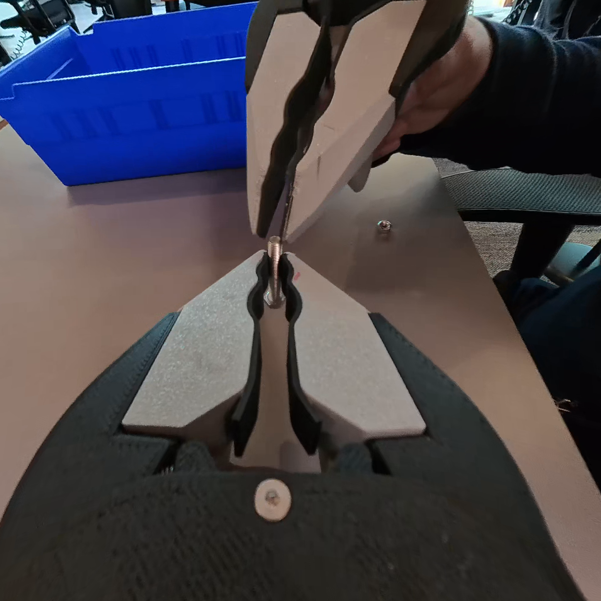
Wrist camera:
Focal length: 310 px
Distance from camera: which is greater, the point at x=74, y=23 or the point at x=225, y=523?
The point at x=74, y=23.
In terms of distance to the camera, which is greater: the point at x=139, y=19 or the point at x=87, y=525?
The point at x=139, y=19.
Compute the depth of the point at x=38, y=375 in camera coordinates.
About 190 mm.
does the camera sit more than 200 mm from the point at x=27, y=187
Yes.
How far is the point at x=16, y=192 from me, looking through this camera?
About 314 mm.
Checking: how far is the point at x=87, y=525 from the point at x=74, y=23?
About 4560 mm.
